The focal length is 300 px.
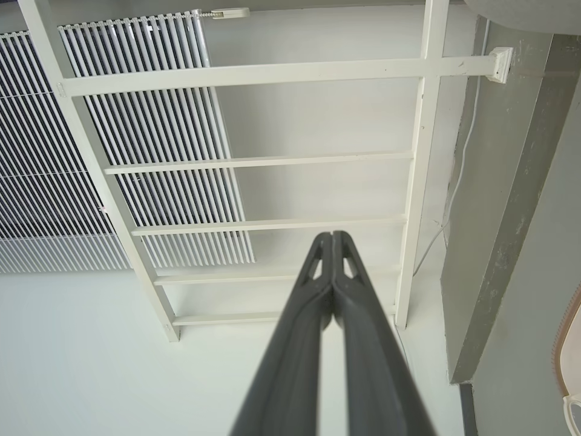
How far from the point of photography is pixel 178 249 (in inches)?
41.24

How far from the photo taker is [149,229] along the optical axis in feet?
3.020

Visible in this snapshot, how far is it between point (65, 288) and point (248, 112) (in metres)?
1.009

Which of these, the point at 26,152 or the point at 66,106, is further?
the point at 26,152

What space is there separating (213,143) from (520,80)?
74.3 centimetres

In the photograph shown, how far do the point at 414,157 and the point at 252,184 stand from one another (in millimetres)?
571

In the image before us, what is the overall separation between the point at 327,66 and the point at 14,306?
1489 mm

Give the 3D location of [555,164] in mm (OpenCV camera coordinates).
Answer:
(548, -111, 551)

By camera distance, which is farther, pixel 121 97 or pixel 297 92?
pixel 297 92

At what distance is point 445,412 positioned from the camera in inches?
38.35

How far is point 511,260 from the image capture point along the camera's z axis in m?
0.697

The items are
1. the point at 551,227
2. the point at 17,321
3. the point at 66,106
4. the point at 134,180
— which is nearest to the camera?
the point at 551,227

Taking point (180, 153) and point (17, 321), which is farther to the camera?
point (17, 321)

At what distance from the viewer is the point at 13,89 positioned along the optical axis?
87.7 centimetres

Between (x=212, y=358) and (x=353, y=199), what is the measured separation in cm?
77.1

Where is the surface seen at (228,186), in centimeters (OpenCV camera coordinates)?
(-17.3, -8.7, 86.6)

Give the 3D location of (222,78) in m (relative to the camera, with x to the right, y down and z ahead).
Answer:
(-0.151, -0.312, 0.681)

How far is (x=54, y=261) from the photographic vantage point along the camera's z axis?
127.2cm

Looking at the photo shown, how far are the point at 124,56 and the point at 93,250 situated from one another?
767mm

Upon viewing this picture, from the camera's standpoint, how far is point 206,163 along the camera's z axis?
0.788m

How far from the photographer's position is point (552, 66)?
18.73 inches

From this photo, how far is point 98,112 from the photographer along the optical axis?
803mm

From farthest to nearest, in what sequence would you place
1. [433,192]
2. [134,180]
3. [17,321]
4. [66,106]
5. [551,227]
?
1. [17,321]
2. [433,192]
3. [134,180]
4. [66,106]
5. [551,227]
